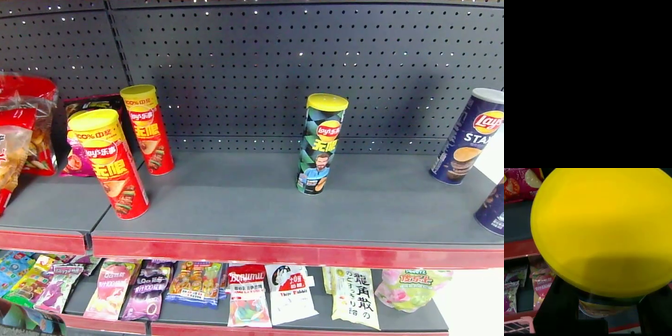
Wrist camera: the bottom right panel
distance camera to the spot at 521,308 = 67.3 centimetres
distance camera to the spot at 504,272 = 79.1 centimetres
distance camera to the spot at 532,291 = 71.4 centimetres
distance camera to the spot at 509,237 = 36.0 centimetres
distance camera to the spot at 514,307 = 66.1 centimetres
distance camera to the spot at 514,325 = 47.7 centimetres
